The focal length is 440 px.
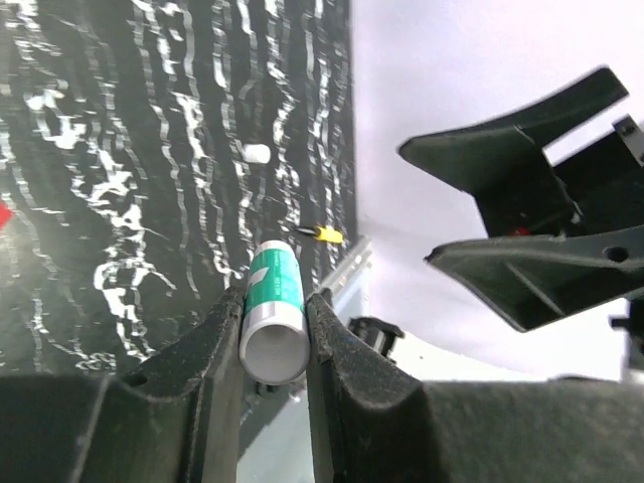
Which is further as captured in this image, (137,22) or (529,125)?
(137,22)

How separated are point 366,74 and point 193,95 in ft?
1.37

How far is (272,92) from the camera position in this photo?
0.51m

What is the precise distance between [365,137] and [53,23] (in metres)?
0.57

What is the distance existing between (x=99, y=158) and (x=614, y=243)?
0.32m

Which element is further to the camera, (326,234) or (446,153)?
(326,234)

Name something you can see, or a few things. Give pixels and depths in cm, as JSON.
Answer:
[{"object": "green-and-white glue stick", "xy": [274, 302], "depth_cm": 12.4}]

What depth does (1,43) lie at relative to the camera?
9.52 inches

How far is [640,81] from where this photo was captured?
0.61m

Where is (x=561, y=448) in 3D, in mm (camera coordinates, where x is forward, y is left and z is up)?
(32, -17, -15)

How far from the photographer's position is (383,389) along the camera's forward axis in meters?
0.07

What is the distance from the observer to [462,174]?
280mm

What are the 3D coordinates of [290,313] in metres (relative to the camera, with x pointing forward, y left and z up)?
(0.119, 0.009, -0.020)

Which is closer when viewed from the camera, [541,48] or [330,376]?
[330,376]

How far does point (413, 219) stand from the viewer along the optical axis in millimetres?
825

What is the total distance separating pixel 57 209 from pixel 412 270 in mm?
695

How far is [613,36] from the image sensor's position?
0.60 m

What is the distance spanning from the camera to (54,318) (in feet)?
0.97
